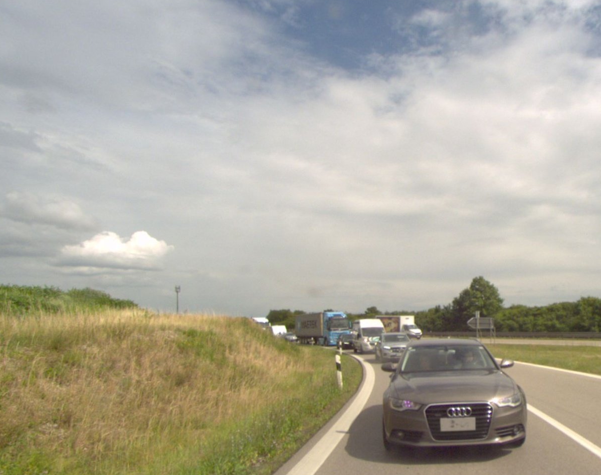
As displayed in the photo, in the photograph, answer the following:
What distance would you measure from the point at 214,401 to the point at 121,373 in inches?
88.8

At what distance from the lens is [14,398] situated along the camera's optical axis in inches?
345

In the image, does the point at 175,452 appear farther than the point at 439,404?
Yes

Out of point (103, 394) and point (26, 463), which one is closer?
point (26, 463)

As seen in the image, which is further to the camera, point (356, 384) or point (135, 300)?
point (135, 300)

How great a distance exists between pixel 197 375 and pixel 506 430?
10.6m

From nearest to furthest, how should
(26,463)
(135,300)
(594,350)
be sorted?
(26,463) < (594,350) < (135,300)

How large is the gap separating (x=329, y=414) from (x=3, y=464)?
17.6ft

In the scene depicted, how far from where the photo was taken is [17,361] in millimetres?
10203

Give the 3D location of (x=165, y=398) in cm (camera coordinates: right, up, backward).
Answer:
(-297, -371, -1120)

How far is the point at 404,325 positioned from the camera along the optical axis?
62.1 meters

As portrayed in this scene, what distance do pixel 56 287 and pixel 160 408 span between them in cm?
3901

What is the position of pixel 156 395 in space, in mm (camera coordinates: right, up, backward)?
(-3099, -3587, -11069)

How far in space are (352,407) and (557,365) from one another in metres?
11.4

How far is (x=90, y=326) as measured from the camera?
1513cm

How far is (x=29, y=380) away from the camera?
9.52m

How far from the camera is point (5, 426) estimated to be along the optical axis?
751 centimetres

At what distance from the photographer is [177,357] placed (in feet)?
49.0

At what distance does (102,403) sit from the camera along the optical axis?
391 inches

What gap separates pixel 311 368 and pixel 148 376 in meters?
14.1

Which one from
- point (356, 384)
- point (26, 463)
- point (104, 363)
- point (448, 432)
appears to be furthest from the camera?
point (356, 384)

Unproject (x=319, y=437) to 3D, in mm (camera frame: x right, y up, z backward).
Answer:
(297, -3328, -7455)

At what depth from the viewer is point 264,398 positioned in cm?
1409
